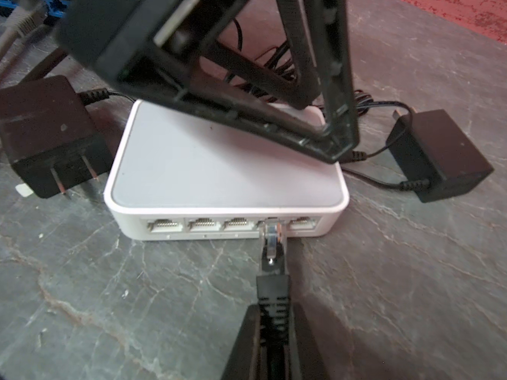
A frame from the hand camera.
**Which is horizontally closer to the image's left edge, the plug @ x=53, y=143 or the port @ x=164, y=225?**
The plug

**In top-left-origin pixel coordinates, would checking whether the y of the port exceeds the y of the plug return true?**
Yes

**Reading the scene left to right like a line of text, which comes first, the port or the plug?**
The plug

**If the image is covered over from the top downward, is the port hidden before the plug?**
No

